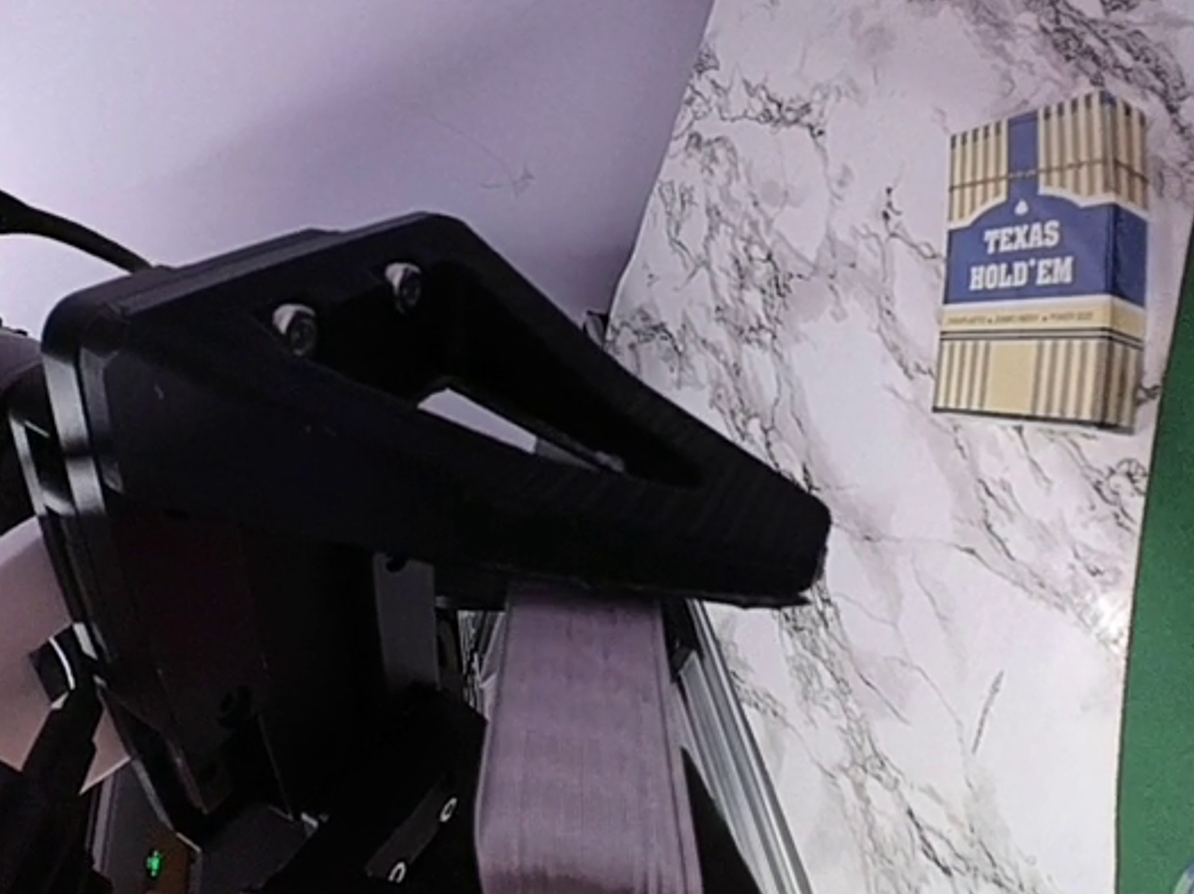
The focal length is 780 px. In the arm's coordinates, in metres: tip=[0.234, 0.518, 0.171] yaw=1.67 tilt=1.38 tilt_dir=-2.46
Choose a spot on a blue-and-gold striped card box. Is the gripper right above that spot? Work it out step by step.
Blue-and-gold striped card box: at (1040, 334)
Going straight down, the gripper lands at: (1184, 701)
Error right in the picture ~ -0.003 m
Error up in the picture ~ 0.101 m
Picture right, in the arm's axes = (cos(yaw), sin(yaw)) = (cos(1.67), sin(1.67)) = (-0.099, 0.995)
Picture up, in the arm's axes = (-sin(yaw), cos(yaw)) = (-0.995, -0.099)
Move = error right * picture right + error up * picture up = -0.003 * (-0.099, 0.995) + 0.101 * (-0.995, -0.099) = (-0.100, -0.013) m
New position = tip + move = (0.234, 0.518) + (-0.100, -0.013) = (0.134, 0.505) m
Distance to move = sqrt((-0.100)**2 + (-0.013)**2) = 0.101 m
Lined up (within 0.02 m)? 0.101 >= 0.02, so no
